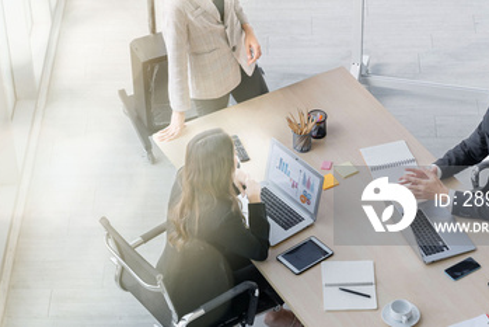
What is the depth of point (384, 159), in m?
4.164
